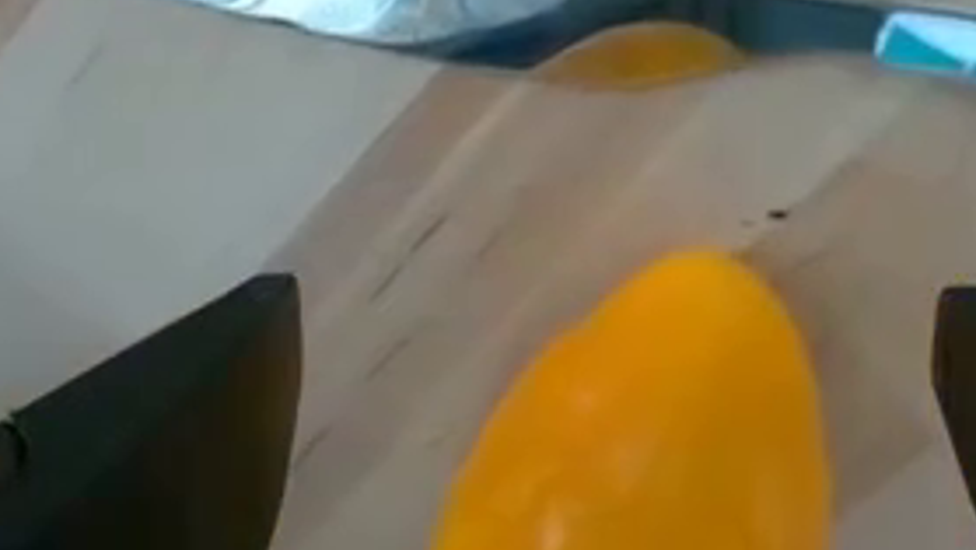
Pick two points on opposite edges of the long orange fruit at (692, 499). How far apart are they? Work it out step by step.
Physical size ~ 4.6 cm
Endpoints: (449, 499), (830, 499)
Apparent size = 830 - 449 = 381 px
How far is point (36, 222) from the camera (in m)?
0.160
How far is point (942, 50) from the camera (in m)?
0.135
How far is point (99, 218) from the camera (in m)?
0.159
